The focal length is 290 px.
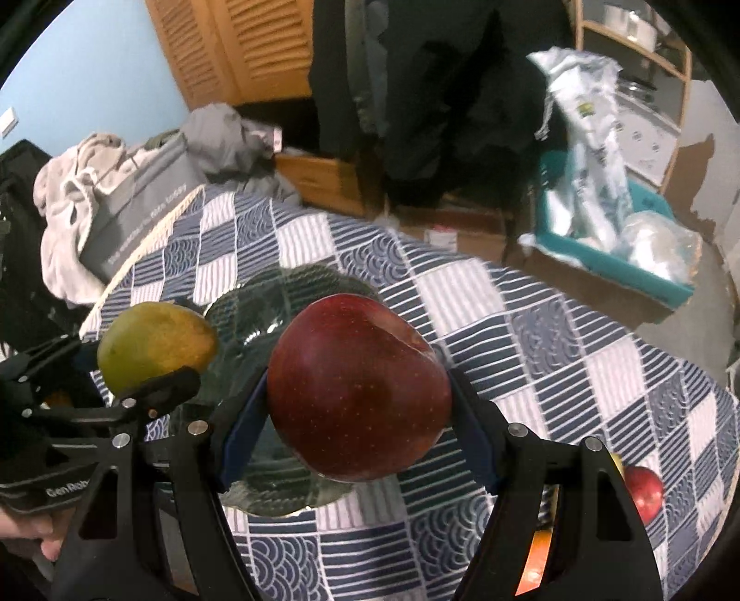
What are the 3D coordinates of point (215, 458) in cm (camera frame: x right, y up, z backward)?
(-3.8, -4.2, -6.1)

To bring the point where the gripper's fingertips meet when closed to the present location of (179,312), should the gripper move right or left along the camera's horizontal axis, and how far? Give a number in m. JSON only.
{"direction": "left", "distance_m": 0.106}

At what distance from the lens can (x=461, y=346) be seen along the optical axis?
24.6cm

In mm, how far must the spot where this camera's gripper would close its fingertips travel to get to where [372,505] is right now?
136

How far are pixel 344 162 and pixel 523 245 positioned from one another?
53.0cm

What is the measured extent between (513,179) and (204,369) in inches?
23.83

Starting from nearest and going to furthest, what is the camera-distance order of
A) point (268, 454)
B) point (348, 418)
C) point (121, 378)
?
point (348, 418), point (121, 378), point (268, 454)

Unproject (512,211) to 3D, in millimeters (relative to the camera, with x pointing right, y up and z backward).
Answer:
(376, 215, -601)

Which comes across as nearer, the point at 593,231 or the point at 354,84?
the point at 593,231

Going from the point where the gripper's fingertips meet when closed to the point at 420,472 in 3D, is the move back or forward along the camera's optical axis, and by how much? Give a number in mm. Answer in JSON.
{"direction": "forward", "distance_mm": 62}

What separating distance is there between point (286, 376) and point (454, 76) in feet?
1.586

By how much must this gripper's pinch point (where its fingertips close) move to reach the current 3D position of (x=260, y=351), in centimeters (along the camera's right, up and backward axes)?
(-10.9, -2.2, -17.1)

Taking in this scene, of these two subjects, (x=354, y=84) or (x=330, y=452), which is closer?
(x=330, y=452)

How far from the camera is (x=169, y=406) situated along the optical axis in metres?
0.113

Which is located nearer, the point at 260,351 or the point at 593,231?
the point at 260,351

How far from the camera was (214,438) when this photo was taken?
0.066 m

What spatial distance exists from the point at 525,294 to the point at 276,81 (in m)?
0.766

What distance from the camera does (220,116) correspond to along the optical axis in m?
0.624

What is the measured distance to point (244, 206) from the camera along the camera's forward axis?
1.395ft

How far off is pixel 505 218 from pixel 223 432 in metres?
0.717

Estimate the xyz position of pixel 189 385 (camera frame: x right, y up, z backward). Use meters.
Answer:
(-0.091, -0.047, -0.130)

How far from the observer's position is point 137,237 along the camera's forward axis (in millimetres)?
439

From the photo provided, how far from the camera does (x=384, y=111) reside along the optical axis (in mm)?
428

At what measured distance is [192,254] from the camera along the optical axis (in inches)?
16.31

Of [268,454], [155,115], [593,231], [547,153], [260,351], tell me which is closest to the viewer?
[268,454]

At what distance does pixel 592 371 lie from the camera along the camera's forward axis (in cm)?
21.2

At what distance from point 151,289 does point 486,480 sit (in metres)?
0.508
